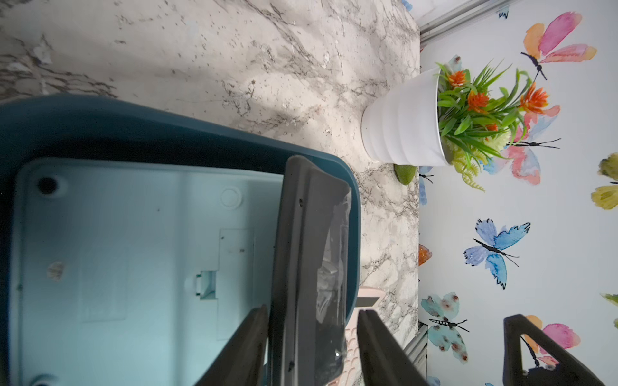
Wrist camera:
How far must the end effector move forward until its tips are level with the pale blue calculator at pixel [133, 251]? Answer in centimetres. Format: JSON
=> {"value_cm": 2.5}
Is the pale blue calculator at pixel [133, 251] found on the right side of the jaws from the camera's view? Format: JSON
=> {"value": false}
